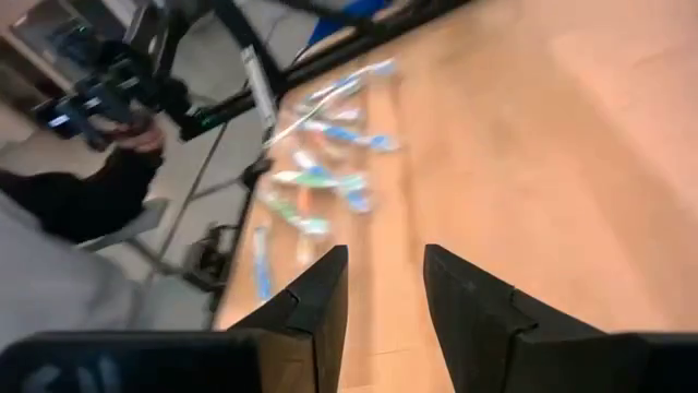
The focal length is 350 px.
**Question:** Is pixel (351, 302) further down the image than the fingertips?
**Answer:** Yes.

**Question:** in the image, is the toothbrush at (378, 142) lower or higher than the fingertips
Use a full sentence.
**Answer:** In the image, the toothbrush at (378, 142) appears higher than the fingertips.

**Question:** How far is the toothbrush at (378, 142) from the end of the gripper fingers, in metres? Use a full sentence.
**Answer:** The distance separating the toothbrush at (378, 142) from the fingertips is 0.356 metres.

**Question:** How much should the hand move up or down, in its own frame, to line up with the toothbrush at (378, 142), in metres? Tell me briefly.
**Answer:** The gripper should go 0.037 metres down.

